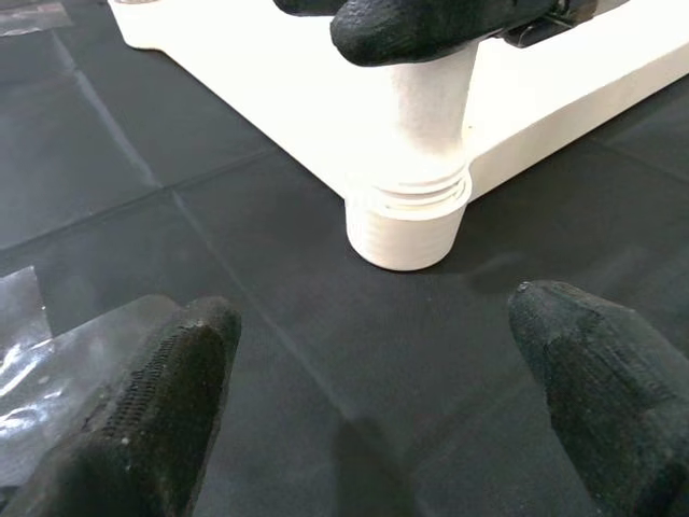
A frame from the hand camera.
Operator: Estimate the true distance between the point at (x=195, y=280) and the point at (x=277, y=257). Give it in millimeters.
Robot: around 40 mm
Operator: How far off is the point at (x=277, y=257) from whoever took this picture (millimeters)?
Robot: around 216 mm
Operator: How far from the camera would you say the point at (x=658, y=196) is (millimeters)?
Robot: around 248 mm
Operator: How much farther off is the point at (x=55, y=362) than the point at (x=564, y=375) (millimeters)?
Robot: around 97 mm
Operator: In this image, is the point at (x=80, y=305) over 130 mm away from the camera? Yes or no?
Robot: yes
Operator: Estimate, in the real 3D scene, the distance from the point at (x=564, y=375) to the point at (x=292, y=151). Give it in millimeters.
Robot: around 218 mm
